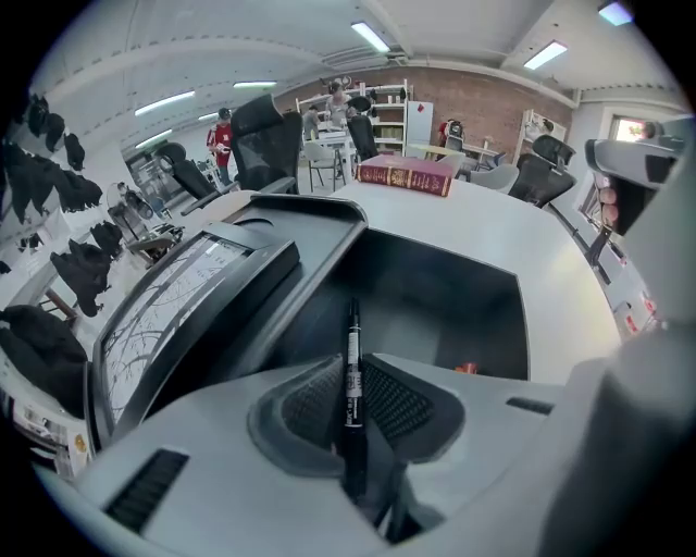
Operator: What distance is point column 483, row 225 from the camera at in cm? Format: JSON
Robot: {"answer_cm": 23.2}
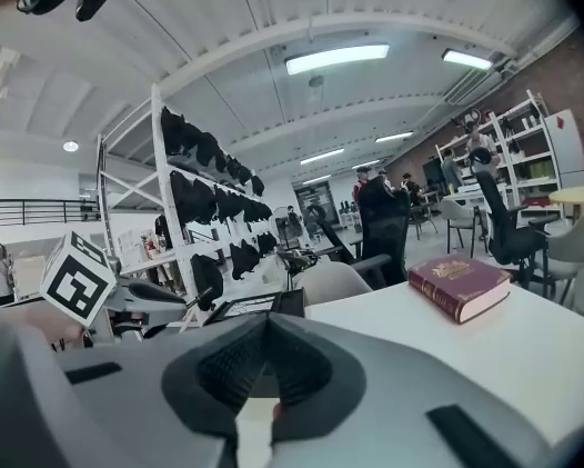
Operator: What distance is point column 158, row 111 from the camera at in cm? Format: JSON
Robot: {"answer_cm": 58.2}
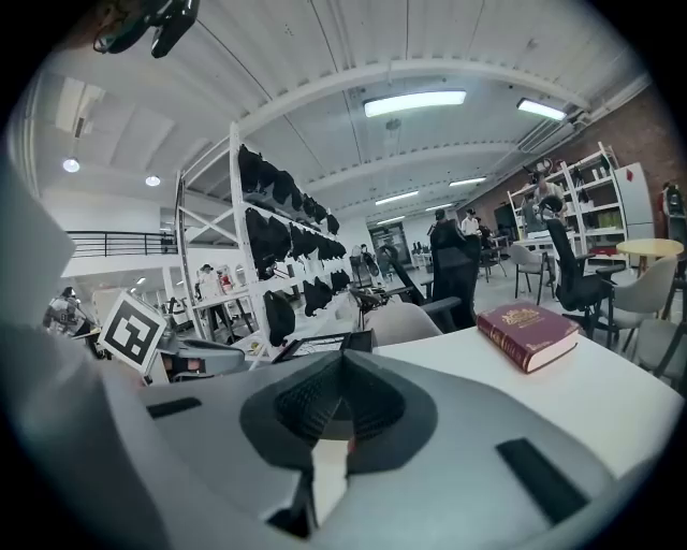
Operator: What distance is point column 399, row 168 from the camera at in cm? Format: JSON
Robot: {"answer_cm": 300.0}
